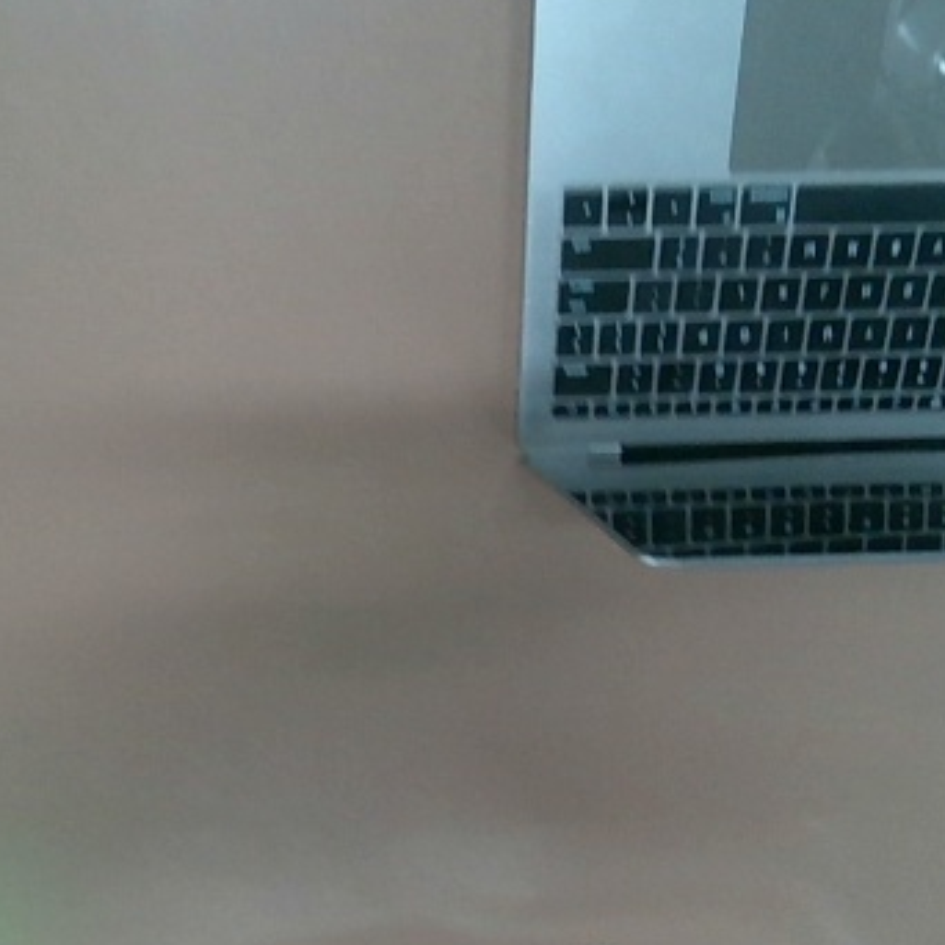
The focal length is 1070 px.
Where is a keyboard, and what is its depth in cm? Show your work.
Position in the image: (722, 299)
Edges: (872, 186), (876, 410)
Apparent size = sqrt((876 - 872)**2 + (410 - 186)**2) = 224 px
Physical size ~ 9.9 cm
Distance = focal length * physical size / apparent size = 1070 * 9.9 / 224 = 47.3 cm
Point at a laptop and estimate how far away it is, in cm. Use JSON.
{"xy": [863, 272], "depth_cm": 46.7}
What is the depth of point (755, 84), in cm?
43.5
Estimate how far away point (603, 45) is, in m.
0.429
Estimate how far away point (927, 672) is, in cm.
55.3
